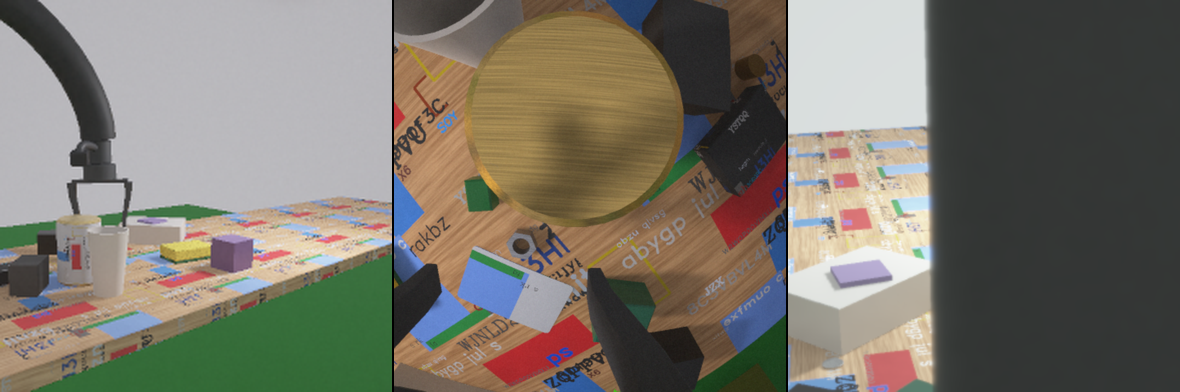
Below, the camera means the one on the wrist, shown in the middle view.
the cup at <443, 14> L-R distance from jaws ... left by 0.046 m
the cup at <443, 14> forward separation from the fingertips along the gripper's pointing direction ... 0.034 m
the block at <480, 195> in-plane gripper correction ... left by 0.028 m, up by 0.033 m
jaws-to-cube at <682, 352> translation ... right by 0.126 m, down by 0.095 m, forward by 0.038 m
the nut at <520, 251> fingertip range ... 0.072 m
Cam-frame end effector up/down to face the cup at <443, 14> ... up
